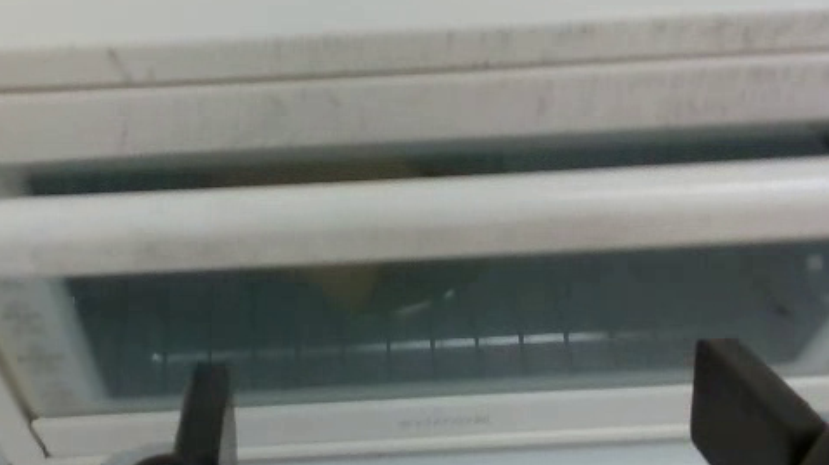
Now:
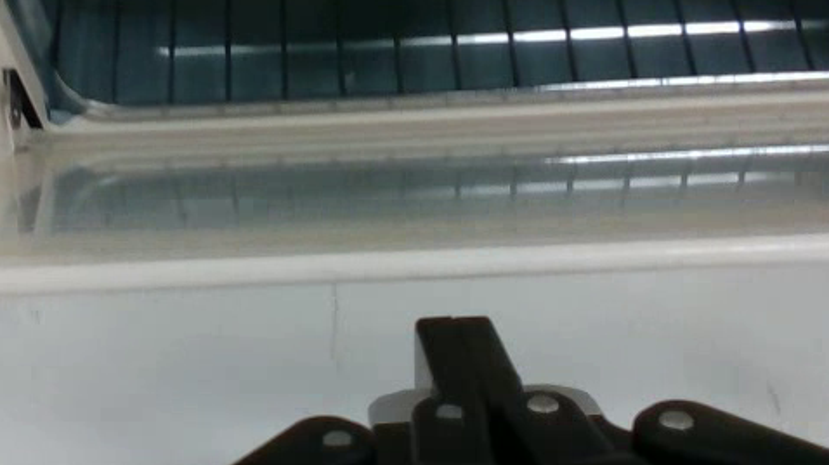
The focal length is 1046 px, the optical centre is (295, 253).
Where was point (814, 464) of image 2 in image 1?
on the gripper
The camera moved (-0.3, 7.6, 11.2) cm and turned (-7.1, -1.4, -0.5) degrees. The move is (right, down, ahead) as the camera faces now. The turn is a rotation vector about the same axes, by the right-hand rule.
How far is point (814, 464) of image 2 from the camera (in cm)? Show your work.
Match in image 1: it moves with the camera, so can't triangulate
Estimated depth: about 13.5 cm
